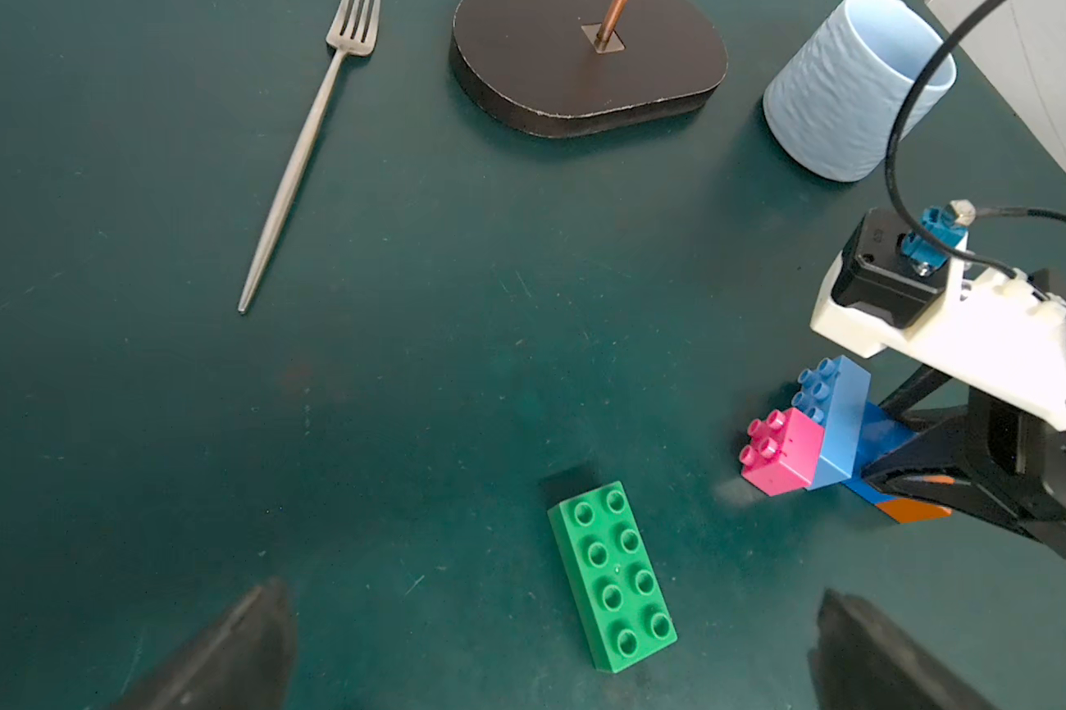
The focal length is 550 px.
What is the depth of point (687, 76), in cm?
38.7
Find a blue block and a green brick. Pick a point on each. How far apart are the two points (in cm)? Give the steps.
Blue block: at (833, 387), depth ≈ 28.8 cm
Green brick: at (614, 582), depth ≈ 22.8 cm
Offset in the image plane ≈ 13.9 cm
Depth offset = 28.8 - 22.8 = 6.0 cm
Distance = √(offset in the image plane² + depth offset²) = √(13.9² + 6.0²) = 15.1 cm
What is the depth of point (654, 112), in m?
0.374
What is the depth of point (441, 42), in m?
0.357
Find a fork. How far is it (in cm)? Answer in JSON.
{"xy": [352, 35], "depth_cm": 33.5}
